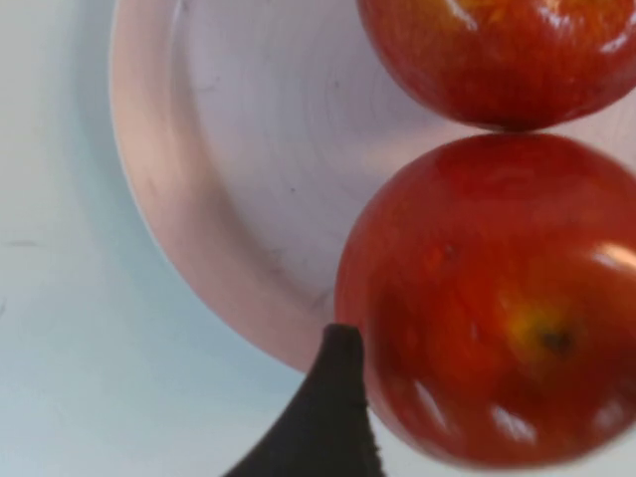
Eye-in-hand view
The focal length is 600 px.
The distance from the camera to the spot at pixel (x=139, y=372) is 21.4 centimeters.
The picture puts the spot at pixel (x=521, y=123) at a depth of 13.0 centimeters.
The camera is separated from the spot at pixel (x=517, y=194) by 11.4 centimeters.
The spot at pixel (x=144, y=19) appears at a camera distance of 18.4 centimeters.
